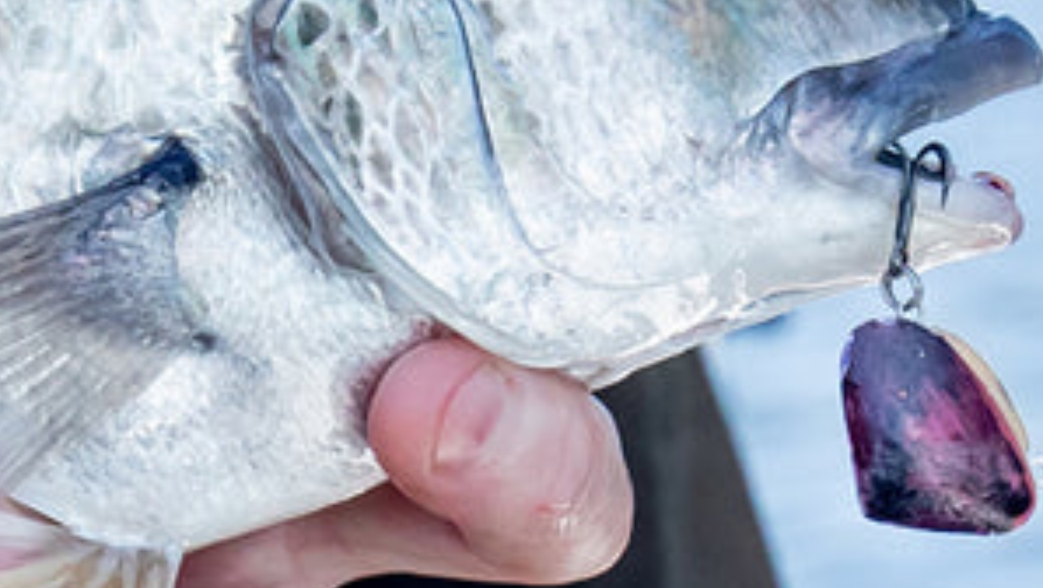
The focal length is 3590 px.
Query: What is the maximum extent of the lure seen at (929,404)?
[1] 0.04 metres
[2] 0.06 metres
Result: 1
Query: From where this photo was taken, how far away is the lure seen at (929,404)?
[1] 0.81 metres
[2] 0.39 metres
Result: 2
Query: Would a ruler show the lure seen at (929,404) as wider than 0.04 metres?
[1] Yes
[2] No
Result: 2
